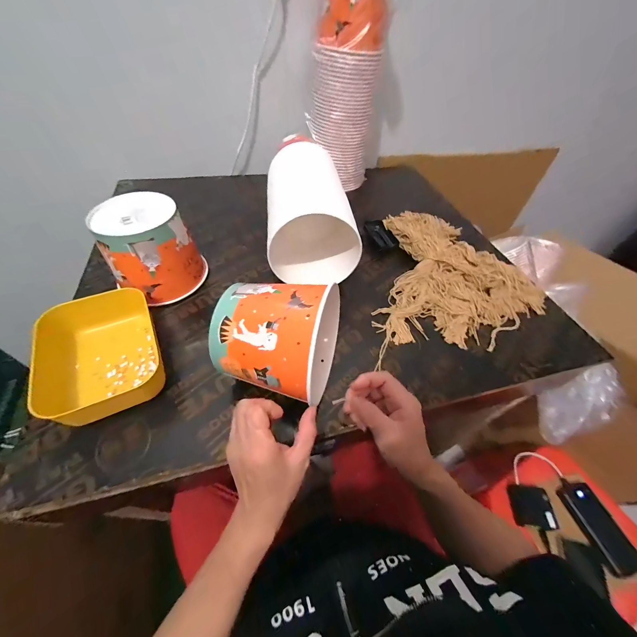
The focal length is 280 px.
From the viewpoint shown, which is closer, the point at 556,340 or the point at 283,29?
the point at 556,340

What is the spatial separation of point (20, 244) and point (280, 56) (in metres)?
0.779

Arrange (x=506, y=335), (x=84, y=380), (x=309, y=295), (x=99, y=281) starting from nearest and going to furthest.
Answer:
(x=309, y=295), (x=84, y=380), (x=506, y=335), (x=99, y=281)

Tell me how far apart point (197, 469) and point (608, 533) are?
0.858 meters

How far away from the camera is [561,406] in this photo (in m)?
0.604

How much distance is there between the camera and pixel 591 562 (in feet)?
1.862

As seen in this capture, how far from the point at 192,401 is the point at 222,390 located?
44 millimetres

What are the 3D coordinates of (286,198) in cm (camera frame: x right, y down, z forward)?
(-6.5, -24.8, 56.8)

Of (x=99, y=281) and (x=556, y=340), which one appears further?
(x=99, y=281)

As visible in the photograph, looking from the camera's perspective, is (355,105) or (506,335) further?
(355,105)

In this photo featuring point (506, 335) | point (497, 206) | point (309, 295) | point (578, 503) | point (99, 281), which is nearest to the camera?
point (309, 295)

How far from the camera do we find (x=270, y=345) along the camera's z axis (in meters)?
0.313

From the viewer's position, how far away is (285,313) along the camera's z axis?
0.316 meters

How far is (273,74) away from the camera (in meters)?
0.719

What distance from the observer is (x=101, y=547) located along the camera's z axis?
0.566 meters

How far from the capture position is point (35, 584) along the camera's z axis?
1.493ft

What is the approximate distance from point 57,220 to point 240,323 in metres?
0.765

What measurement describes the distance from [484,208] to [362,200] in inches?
40.11

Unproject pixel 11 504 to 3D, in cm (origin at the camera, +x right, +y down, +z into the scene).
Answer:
(-34.6, 20.9, 31.1)

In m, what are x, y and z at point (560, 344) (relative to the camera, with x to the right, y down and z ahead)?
(0.439, 0.047, 0.501)

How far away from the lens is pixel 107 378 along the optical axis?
0.404 metres

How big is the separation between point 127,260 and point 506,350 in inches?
25.83

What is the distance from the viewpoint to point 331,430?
0.389 m
